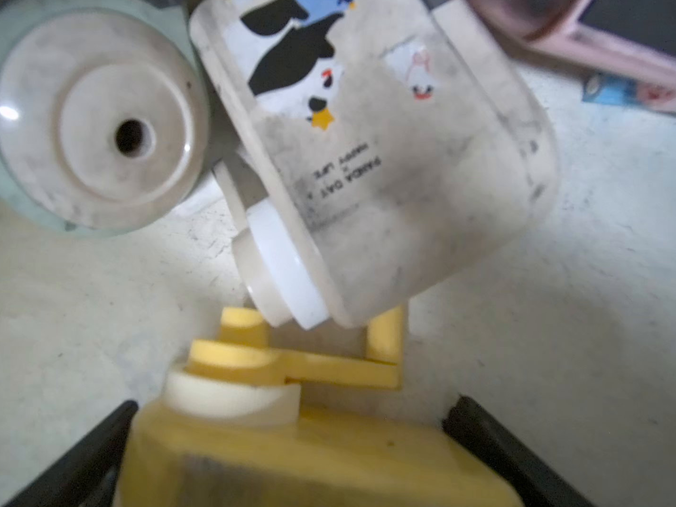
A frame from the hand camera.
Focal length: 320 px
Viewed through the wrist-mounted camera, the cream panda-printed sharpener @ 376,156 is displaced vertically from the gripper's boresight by 7 cm up.
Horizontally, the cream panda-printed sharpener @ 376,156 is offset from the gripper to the right.
